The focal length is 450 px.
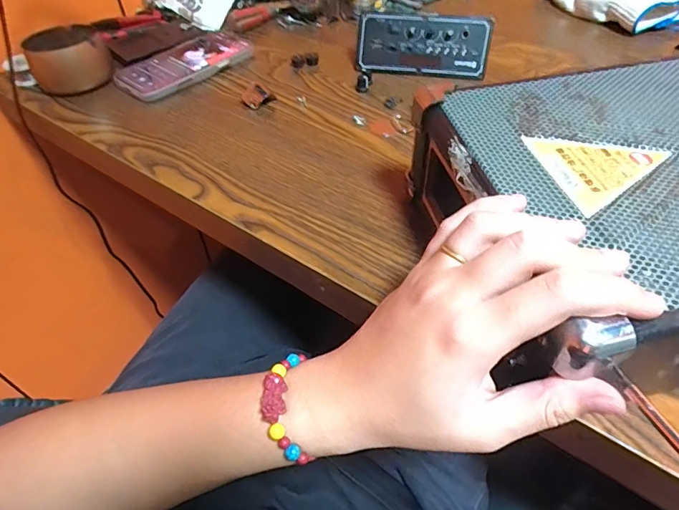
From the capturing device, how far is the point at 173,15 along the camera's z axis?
0.58 meters

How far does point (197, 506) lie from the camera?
0.29 m

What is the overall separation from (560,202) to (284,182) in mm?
230

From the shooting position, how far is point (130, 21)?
23.33 inches

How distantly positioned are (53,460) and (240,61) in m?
0.45

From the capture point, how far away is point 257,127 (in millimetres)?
455

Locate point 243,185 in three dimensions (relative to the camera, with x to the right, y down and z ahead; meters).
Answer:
(-0.086, -0.062, 0.400)

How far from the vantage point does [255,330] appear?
0.52m

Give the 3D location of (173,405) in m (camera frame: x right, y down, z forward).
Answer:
(-0.101, 0.092, 0.272)

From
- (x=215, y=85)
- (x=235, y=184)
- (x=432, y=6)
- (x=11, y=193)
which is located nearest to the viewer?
(x=235, y=184)

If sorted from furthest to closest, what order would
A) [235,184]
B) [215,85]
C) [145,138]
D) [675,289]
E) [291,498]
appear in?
[215,85]
[145,138]
[235,184]
[291,498]
[675,289]

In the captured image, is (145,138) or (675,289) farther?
(145,138)

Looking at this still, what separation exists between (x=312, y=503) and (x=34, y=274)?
676 millimetres

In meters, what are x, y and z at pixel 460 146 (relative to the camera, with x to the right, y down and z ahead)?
(0.074, -0.067, 0.274)

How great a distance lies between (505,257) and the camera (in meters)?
0.20

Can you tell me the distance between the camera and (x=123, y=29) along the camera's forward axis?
56.9 cm

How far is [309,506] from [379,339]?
14.4 cm

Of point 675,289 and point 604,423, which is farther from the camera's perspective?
point 604,423

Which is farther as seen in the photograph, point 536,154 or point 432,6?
point 432,6

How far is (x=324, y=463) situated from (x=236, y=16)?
21.33 inches

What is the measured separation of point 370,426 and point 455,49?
438mm

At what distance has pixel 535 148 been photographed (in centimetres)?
27.1

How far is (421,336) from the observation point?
8.27 inches
